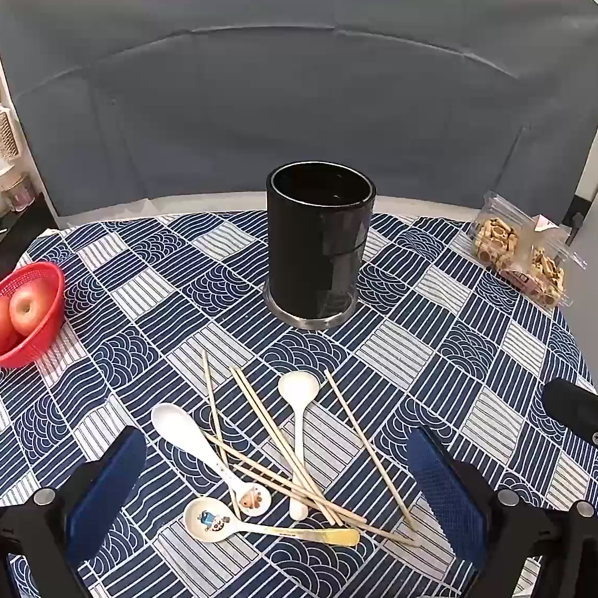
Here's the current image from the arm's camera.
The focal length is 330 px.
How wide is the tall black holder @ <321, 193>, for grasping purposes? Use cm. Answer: 9.7cm
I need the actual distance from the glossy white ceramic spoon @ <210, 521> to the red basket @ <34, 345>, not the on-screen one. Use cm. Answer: 29.0cm
